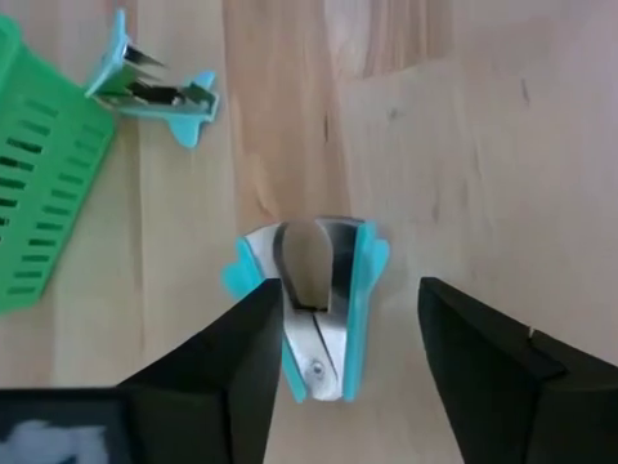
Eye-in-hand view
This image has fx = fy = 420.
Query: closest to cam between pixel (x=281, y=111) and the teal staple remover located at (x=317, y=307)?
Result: Closer: the teal staple remover located at (x=317, y=307)
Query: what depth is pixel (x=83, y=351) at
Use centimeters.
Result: Looks like 17.4 centimeters.
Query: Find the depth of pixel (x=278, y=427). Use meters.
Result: Maybe 0.139 meters.
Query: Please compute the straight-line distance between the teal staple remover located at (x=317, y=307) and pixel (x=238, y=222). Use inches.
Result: Best guess: 1.9 inches.
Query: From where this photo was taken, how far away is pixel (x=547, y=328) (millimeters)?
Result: Estimated at 115 millimeters.
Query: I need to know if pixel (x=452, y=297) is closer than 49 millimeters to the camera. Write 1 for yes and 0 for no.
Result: 0
